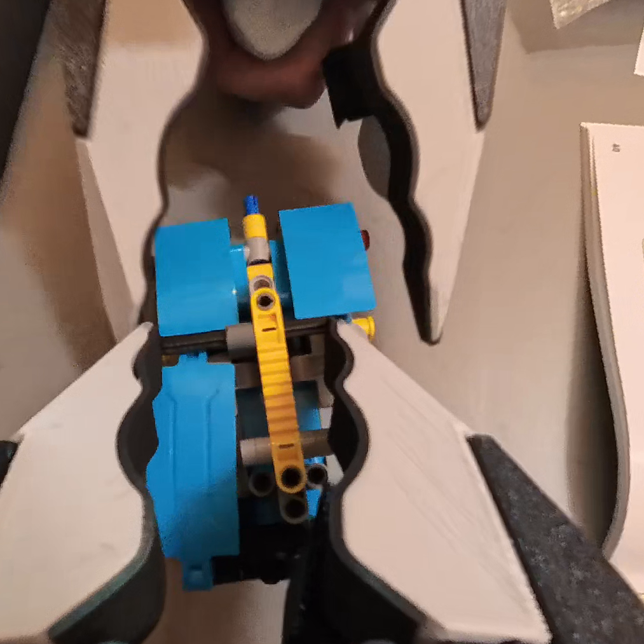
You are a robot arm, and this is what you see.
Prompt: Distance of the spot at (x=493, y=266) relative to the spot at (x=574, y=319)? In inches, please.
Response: ~1.5 in.

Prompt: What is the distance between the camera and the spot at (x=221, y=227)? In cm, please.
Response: ~16.4 cm.

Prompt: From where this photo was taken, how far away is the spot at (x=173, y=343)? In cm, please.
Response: ~14.1 cm.

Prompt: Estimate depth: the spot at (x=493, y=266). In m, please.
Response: ~0.225 m.

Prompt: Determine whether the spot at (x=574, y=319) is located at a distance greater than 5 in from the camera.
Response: Yes.

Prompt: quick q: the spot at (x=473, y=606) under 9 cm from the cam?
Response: Yes.

